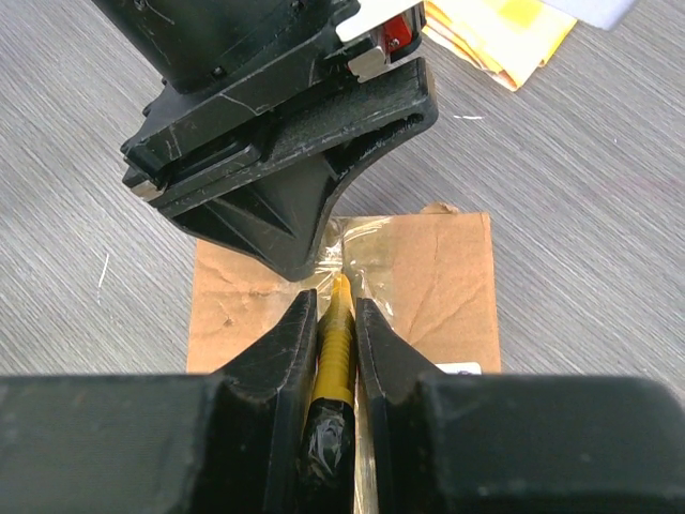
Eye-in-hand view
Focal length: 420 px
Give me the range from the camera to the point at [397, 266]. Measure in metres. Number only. 0.204
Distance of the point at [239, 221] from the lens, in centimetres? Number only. 16.3
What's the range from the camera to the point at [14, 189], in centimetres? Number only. 31.4
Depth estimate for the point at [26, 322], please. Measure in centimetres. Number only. 29.3
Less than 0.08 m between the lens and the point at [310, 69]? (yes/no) no
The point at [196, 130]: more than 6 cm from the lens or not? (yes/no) yes
